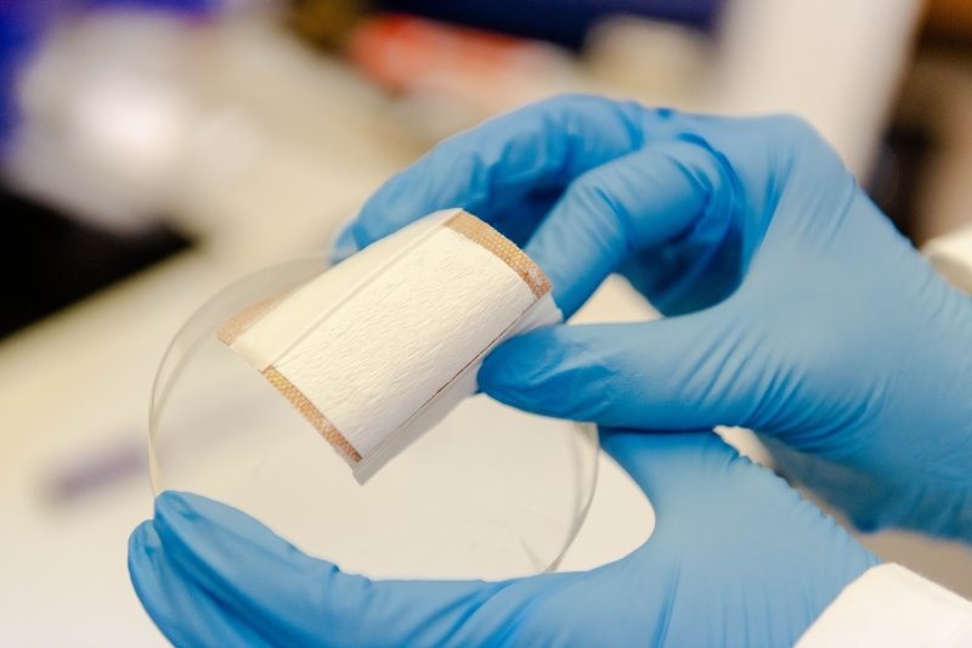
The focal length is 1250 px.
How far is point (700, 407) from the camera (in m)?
0.249
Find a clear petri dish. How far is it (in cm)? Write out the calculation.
Pixel: (394, 514)
Edges: (153, 398), (576, 529)
Apparent size = √((576 − 153)² + (529 − 398)²) = 443 px
Real size ≈ 9.2 cm
Distance = focal length × real size / apparent size = 1250 × 9.2 / 443 = 26.0 cm
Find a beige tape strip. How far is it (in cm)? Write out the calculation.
Pixel: (301, 401)
Edges: (270, 382), (518, 248)
Apparent size = √((518 − 270)² + (382 − 248)²) = 282 px
Real size ≈ 5.1 cm
Distance = focal length × real size / apparent size = 1250 × 5.1 / 282 = 22.6 cm
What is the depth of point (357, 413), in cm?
21.3
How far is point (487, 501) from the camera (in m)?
0.259
